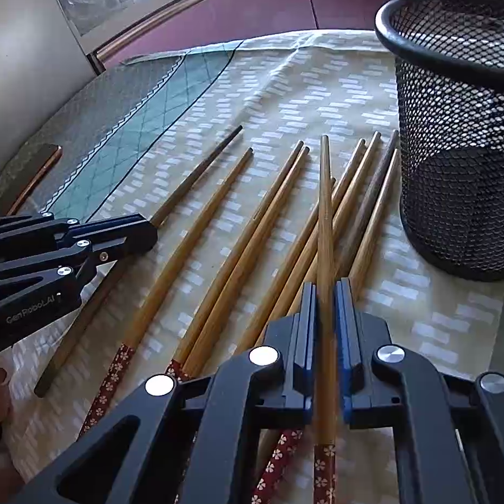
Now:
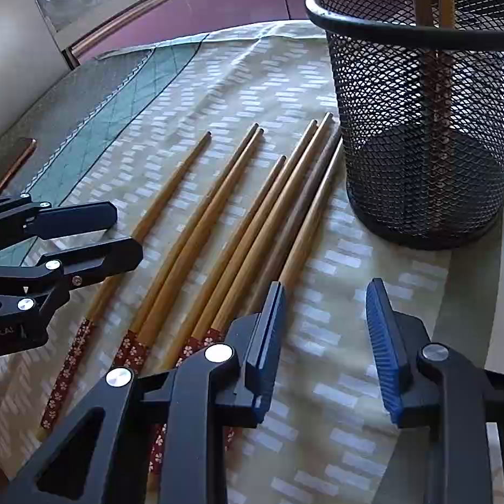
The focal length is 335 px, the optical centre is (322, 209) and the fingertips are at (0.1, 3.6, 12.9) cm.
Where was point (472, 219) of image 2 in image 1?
out of view
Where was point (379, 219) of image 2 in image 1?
[435, 248]
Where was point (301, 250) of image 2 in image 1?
[356, 280]
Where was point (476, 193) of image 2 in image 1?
out of view
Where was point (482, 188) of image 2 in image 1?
out of view
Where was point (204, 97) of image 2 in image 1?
[242, 109]
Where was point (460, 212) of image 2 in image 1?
out of view
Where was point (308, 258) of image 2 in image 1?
[364, 288]
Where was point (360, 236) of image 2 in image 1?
[416, 266]
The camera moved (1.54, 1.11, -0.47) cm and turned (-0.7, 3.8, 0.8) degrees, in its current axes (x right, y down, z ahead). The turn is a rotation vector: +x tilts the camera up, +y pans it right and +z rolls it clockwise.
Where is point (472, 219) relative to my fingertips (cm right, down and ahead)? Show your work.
In image 1: out of view, so can't triangulate
Depth ≈ 13.0 cm
Right of the camera ≈ 6.3 cm
Down from the camera ≈ 0.4 cm
From the fingertips = (right, down, depth) - fingertips = (6.3, 0.4, 13.0) - (0.1, 3.6, 12.9) = (6.2, -3.2, 0.1) cm
Would closing now pinch that exact spot? no
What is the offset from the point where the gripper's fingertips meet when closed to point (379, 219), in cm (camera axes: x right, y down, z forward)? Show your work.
In image 1: (435, 248)
Lens distortion: too large to triangulate
Depth ≈ 14.5 cm
Right of the camera = (x - centre x) · depth / focal length = (379 - 322) · 14.5 / 335 = 2.5 cm
Down from the camera = (y - centre y) · depth / focal length = (219 - 209) · 14.5 / 335 = 0.4 cm
From the fingertips = (right, down, depth) - fingertips = (2.5, 0.4, 14.5) - (0.1, 3.6, 12.9) = (2.4, -3.2, 1.6) cm
Would closing now pinch that exact spot? no
